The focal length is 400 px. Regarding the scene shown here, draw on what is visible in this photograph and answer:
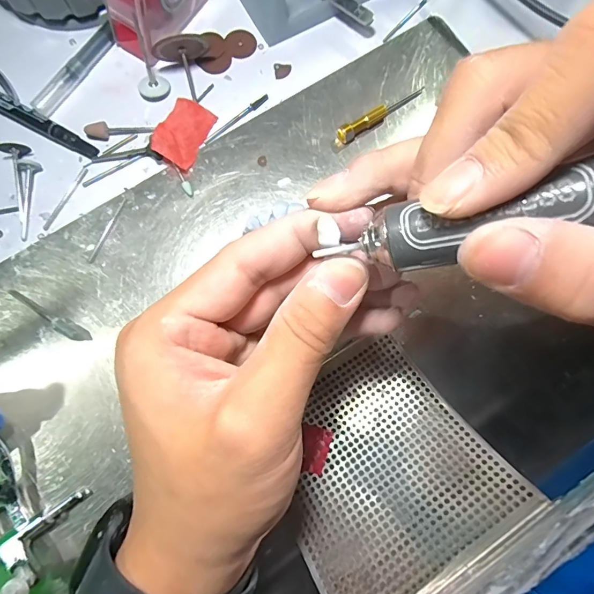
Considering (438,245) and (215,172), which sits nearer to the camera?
(438,245)

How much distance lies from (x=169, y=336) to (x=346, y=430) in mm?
117

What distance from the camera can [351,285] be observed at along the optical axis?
0.13m

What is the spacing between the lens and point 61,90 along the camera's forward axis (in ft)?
0.81

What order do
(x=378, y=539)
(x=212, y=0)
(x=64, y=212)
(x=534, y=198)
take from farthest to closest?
(x=212, y=0) > (x=64, y=212) > (x=378, y=539) > (x=534, y=198)

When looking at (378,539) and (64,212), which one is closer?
(378,539)

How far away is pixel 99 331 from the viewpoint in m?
0.22

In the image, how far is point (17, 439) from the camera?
0.21 metres

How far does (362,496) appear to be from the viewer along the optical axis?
7.43 inches

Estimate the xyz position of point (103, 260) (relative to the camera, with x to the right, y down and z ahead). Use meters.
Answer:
(-0.113, -0.021, 0.232)

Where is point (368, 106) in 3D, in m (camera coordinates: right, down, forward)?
(0.045, -0.120, 0.252)

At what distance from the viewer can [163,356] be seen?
0.419ft

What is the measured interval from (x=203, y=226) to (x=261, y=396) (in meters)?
0.15

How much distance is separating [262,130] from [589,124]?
19.6cm

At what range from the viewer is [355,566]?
171 millimetres

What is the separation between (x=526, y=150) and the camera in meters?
0.09

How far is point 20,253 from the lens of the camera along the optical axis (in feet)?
0.76

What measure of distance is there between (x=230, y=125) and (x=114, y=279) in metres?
0.12

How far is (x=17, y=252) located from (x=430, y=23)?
0.972ft

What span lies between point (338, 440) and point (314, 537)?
4.5 centimetres

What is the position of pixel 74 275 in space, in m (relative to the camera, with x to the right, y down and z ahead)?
(-0.128, -0.012, 0.229)

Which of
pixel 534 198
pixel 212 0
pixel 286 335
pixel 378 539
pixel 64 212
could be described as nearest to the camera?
pixel 534 198

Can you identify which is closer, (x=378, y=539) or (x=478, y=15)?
(x=378, y=539)
